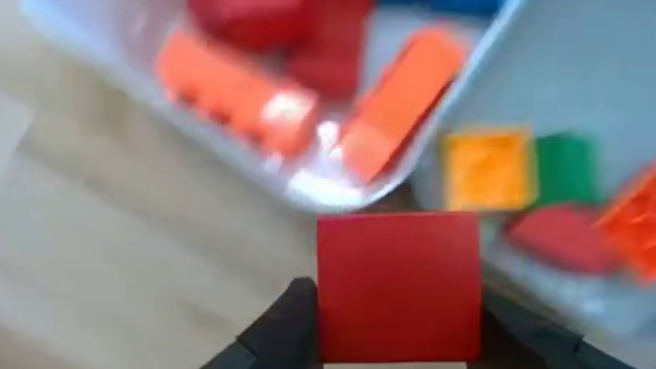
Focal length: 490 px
Is the small yellow block at (489, 156) at a smaller or larger distance from the camera than the small red square plastic block at (399, 264)? Say closer or farther.
farther
Do you think the small red square plastic block at (399, 264) is too wide for the gripper fingers if they open to 0.062 m? Answer yes or no.
no
Relative to where the small yellow block at (489, 156) is in the frame, is the small red square plastic block at (399, 264) up or down?
down
Would the gripper, opening to 0.02 m, be too small for the small yellow block at (489, 156)? Answer yes or no.
yes
